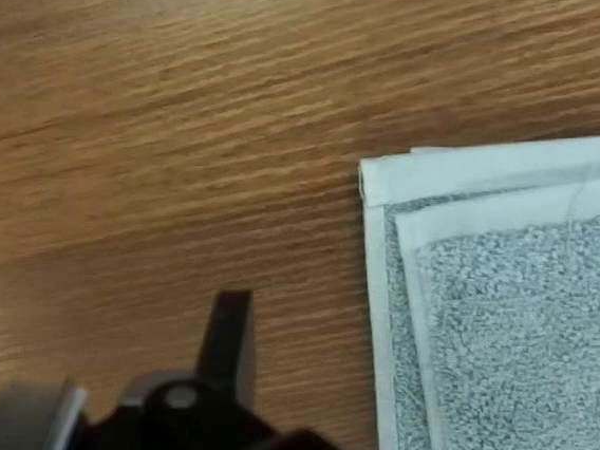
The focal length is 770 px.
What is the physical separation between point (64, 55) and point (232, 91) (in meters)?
0.064

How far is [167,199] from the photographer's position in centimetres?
30.0

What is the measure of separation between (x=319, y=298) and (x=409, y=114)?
3.08 inches

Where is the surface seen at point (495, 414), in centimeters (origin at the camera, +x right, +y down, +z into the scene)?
(7.2, 7.0, 28.0)

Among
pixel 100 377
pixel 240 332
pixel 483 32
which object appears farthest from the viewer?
pixel 100 377

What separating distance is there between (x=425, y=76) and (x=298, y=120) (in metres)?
0.049

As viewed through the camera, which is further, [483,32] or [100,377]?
[100,377]

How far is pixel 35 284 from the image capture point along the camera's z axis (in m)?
0.315

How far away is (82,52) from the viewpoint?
11.43 inches

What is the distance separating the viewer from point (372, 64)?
27.8cm

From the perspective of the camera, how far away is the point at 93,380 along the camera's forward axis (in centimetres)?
32.1

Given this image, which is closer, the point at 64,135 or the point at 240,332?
the point at 240,332

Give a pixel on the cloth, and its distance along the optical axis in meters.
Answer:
(560,324), 0.272 meters

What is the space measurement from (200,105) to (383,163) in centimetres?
7.2

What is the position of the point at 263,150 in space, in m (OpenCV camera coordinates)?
(-0.013, -0.028, 0.290)

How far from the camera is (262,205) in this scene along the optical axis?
0.295 metres

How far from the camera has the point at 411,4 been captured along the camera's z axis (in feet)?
0.891

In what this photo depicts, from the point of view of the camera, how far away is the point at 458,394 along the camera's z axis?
0.927 ft
